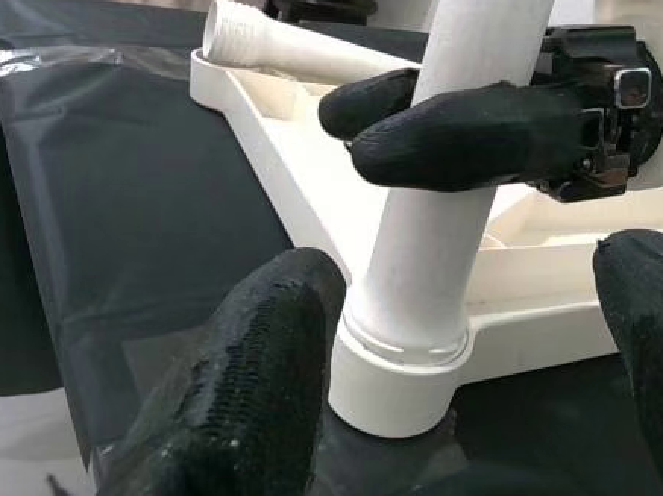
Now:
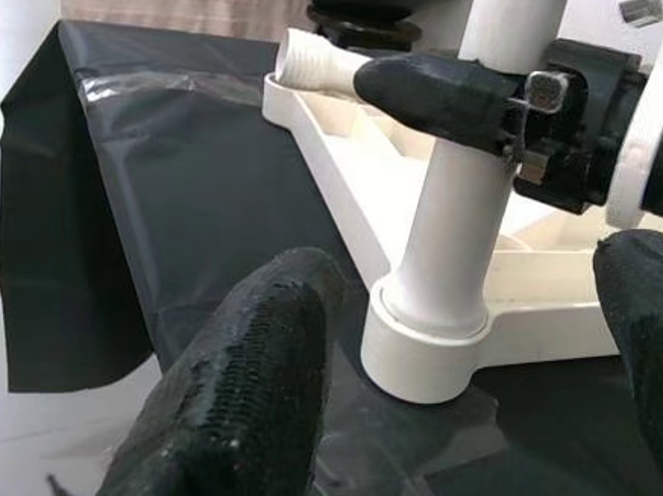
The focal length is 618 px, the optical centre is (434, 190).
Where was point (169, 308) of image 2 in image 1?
[76, 318]
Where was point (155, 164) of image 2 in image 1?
[71, 148]
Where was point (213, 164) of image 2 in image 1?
[139, 148]
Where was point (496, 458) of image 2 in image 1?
[455, 482]
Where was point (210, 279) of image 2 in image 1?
[128, 282]
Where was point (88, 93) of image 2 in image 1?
out of view
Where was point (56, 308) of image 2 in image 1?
out of view
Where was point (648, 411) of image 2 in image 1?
on the gripper
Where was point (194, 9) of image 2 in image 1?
out of view
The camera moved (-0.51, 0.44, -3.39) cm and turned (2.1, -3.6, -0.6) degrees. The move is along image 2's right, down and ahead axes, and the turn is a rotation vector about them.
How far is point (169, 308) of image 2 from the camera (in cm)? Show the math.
In image 1: (76, 318)
Lens distortion: small
With the camera's turn undone = (76, 318) rotated by (-2.1, 3.6, 0.6) degrees = (122, 334)
Parallax in x = 122 - 169 = -47 px
Pixels from centre = 122 - 434 = -312 px
Depth = (focal length · move right - pixels from centre · move ahead) / parallax = (618 · (-0.51) - (-312) · (-3.39)) / (-47) = (-315.18 - 1057.68) / (-47) = -1372.86 / (-47) = 29.2 cm
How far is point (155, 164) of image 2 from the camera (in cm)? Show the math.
In image 1: (71, 148)
Lens distortion: small
With the camera's turn undone = (71, 148) rotated by (-2.1, 3.6, 0.6) degrees = (122, 168)
Parallax in x = 122 - 155 = -33 px
Pixels from centre = 122 - 434 = -312 px
Depth = (focal length · move right - pixels from centre · move ahead) / parallax = (618 · (-0.51) - (-312) · (-3.39)) / (-33) = (-315.18 - 1057.68) / (-33) = -1372.86 / (-33) = 41.6 cm
